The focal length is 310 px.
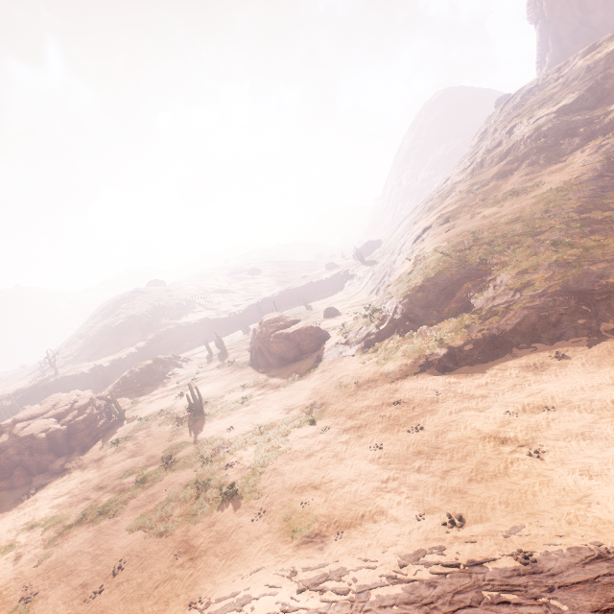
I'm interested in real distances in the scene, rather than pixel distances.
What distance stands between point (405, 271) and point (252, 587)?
26726 mm

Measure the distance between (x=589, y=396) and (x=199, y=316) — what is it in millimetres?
76967

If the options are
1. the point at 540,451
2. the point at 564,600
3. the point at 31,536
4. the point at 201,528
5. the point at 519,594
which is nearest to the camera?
the point at 564,600

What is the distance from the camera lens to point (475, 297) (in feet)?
72.8

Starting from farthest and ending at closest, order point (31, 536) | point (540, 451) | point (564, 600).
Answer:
point (31, 536)
point (540, 451)
point (564, 600)

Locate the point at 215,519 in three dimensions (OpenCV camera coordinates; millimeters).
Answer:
(-4243, 9842, 14219)

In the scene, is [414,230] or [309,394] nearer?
[309,394]

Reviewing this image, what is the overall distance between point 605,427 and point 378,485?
889cm

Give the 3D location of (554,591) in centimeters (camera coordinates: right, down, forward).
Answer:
(506, 583, 629)

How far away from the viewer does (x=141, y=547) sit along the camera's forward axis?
14156mm

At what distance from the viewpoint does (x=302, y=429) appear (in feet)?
62.6

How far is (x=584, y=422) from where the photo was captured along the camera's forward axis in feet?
40.0

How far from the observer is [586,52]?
1858 inches

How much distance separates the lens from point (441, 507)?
1075cm

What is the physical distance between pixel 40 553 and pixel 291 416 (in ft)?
49.4

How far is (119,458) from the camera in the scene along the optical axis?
24578mm

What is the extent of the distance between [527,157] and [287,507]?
45.8 m

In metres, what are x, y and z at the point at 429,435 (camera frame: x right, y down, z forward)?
(5.81, 6.08, 14.57)

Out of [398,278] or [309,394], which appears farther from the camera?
[398,278]

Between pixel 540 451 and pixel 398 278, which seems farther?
pixel 398 278

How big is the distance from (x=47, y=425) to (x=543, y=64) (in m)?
117

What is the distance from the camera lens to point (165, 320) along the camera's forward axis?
78.9m

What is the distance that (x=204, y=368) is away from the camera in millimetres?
44750
